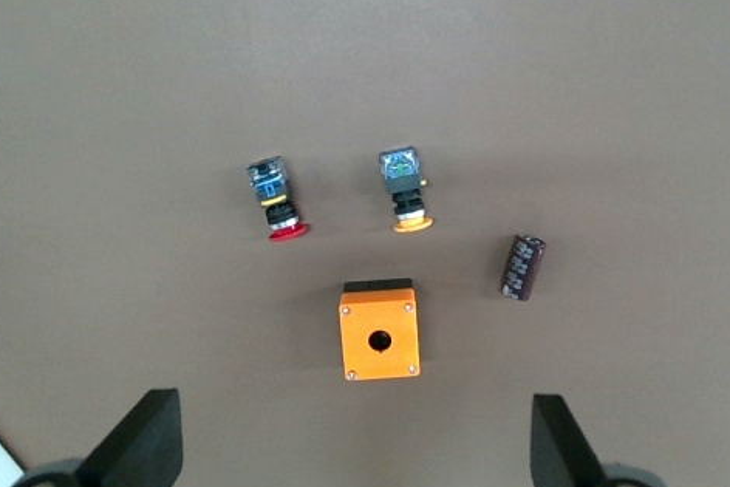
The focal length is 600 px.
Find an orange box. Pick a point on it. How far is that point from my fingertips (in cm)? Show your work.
Where the fingertips would meet: at (362, 408), depth: about 16.4 cm
Orange box: at (378, 311), depth: about 56.1 cm
Ahead = object depth - fingertip depth = 56.1 - 16.4 = 39.7 cm
Right of the fingertips: about -1.1 cm
Down from the fingertips: about 5.3 cm
Total distance = sqrt(ahead^2 + right^2 + down^2) = sqrt(39.7^2 + (-1.1)^2 + 5.3^2) = 40.1 cm
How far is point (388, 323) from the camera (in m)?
0.563
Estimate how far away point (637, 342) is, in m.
0.638
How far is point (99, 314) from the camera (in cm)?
61.7
